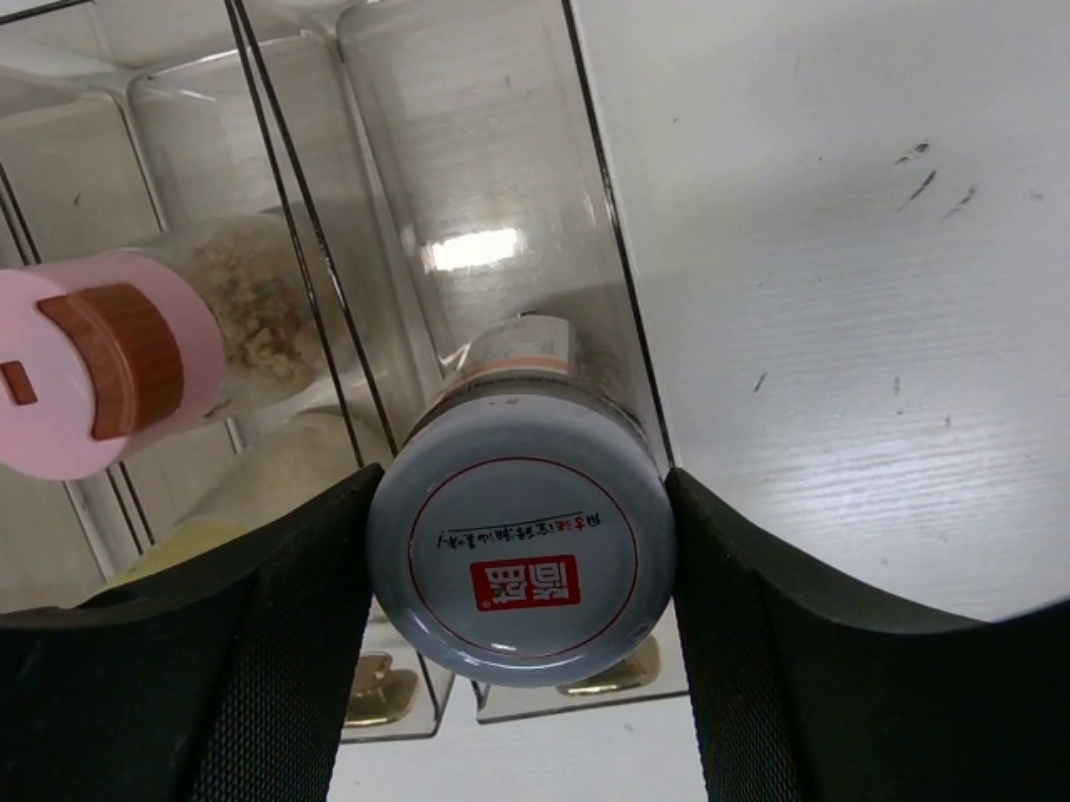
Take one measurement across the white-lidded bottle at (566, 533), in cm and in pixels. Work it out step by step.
Physical size ~ 5.8 cm
Edge pixels: (414, 434), (667, 599)
Size in pixels = sqrt((667 - 414)**2 + (599 - 434)**2) = 302 px
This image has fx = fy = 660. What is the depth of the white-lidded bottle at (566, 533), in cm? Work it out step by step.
Distance = focal length * physical size / size in pixels = 660 * 5.8 / 302 = 12.7 cm
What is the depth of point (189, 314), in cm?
14.9
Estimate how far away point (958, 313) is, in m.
0.219
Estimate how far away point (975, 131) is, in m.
0.202
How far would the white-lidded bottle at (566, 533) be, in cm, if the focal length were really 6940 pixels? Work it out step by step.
Distance = focal length * physical size / size in pixels = 6940 * 5.8 / 302 = 133.3 cm
